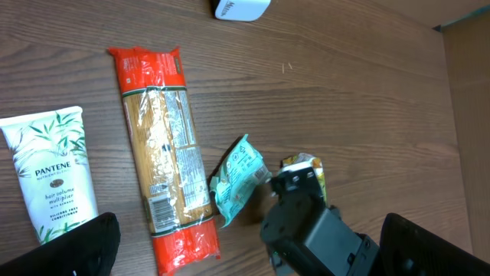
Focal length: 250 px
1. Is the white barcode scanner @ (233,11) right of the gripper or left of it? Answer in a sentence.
Relative to the gripper, the white barcode scanner @ (233,11) is on the left.
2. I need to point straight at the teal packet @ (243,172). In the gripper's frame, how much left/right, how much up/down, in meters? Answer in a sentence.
The sideways and vertical offset from the gripper's axis to the teal packet @ (243,172) is 0.003 meters left and 0.139 meters down.
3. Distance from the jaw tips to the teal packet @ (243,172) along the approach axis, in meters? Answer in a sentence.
In the pointing direction, the distance still to close between the jaws and the teal packet @ (243,172) is 0.244 meters.
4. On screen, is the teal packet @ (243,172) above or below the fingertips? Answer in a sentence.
In the picture, the teal packet @ (243,172) is above the fingertips.
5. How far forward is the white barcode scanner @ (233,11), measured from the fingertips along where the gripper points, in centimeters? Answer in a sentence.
The axial distance from the jaws to the white barcode scanner @ (233,11) is 37.9 centimeters.
